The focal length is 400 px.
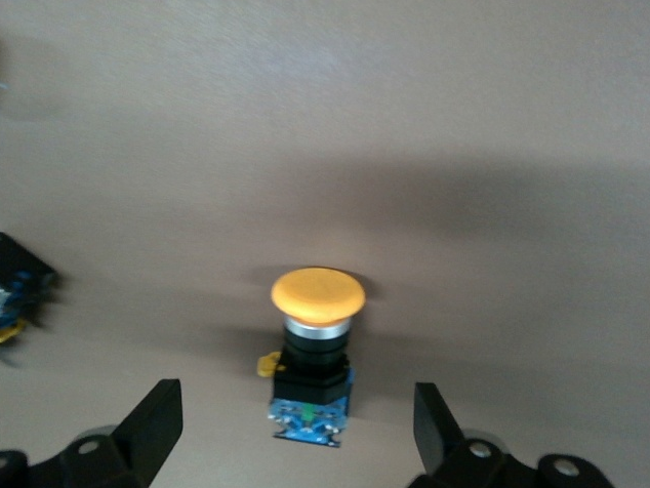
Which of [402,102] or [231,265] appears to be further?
[231,265]

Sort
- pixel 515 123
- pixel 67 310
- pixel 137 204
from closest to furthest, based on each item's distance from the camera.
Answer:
pixel 515 123 < pixel 137 204 < pixel 67 310

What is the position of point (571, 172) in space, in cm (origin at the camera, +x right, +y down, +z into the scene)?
(9.8, -2.8, 15.6)

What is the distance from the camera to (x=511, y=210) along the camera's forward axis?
0.164m

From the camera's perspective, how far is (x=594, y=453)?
0.644 ft

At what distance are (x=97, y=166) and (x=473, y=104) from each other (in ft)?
0.536

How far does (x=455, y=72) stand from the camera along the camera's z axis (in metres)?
0.149

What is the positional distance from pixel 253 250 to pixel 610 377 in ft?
0.580

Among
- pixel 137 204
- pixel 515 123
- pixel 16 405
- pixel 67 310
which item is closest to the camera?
pixel 515 123

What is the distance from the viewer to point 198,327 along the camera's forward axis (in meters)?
0.200

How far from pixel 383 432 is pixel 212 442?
97mm

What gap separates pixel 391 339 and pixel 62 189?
17.1cm

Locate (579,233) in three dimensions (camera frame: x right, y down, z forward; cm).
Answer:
(10.6, -0.4, 16.4)

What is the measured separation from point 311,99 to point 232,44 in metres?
0.038

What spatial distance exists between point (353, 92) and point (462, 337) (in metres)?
0.120

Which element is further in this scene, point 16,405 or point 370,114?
point 16,405

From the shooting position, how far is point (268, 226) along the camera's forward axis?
0.179m

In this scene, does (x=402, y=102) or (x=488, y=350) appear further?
(x=488, y=350)

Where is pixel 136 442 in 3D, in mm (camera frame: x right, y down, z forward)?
(-55, 58, 115)

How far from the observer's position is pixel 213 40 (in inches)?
6.17

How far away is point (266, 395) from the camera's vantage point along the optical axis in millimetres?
209

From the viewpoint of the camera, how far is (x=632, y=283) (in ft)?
0.550

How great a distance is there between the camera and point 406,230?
0.172 meters
